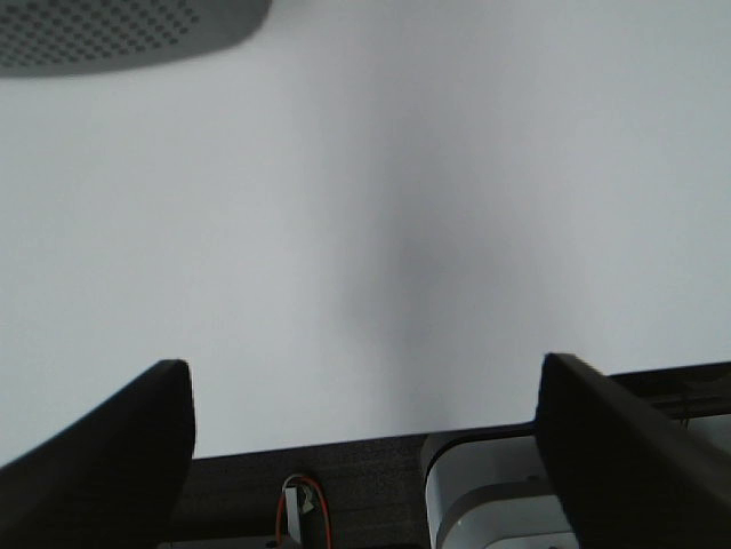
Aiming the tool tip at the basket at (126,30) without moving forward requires 12.6 cm left and 7.4 cm up.
